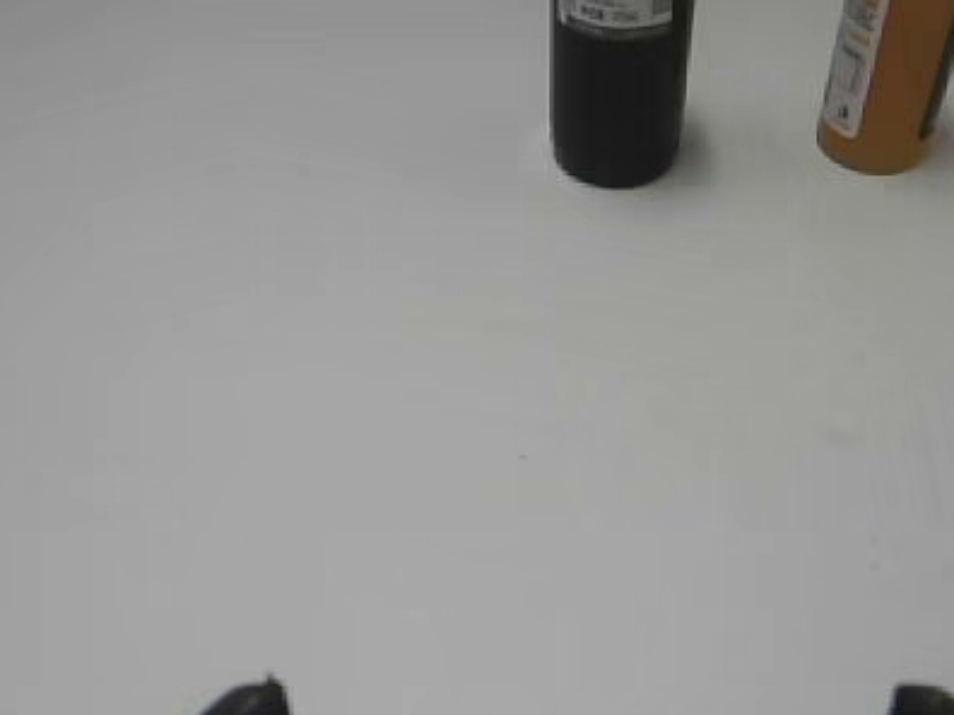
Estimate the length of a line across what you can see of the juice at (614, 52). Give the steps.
Real size ≈ 5.7 cm
Edges: (550, 52), (690, 52)
Size in pixels = 690 − 550 = 140 px
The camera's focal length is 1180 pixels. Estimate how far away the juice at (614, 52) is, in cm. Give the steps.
Distance from the camera = focal length × real size / size in pixels = 1180 × 5.7 / 140 = 48.0 cm
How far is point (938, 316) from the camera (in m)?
0.464
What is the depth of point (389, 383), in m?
0.439
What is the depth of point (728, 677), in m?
0.355
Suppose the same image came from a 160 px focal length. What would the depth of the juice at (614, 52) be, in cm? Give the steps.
Distance from the camera = focal length × real size / size in pixels = 160 × 5.7 / 140 = 6.5 cm
